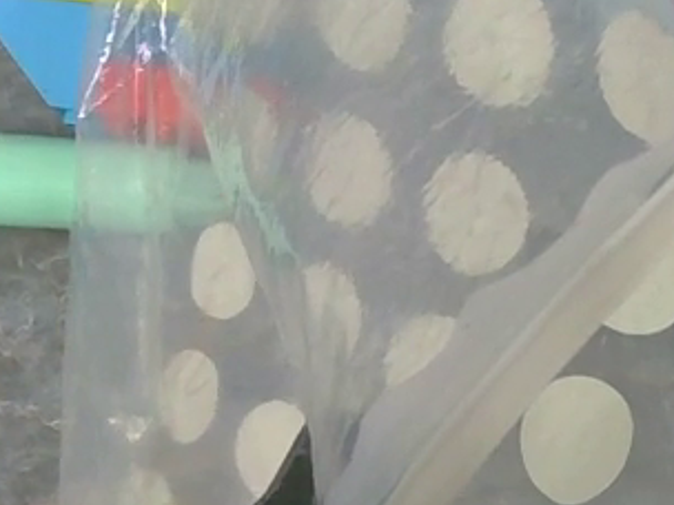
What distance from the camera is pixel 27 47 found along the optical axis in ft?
1.12

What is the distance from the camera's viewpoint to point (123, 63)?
0.34 m

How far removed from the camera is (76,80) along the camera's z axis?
0.34 meters

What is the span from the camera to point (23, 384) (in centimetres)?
35.4

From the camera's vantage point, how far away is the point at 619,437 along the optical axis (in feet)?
1.05

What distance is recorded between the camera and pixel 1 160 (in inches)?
13.30
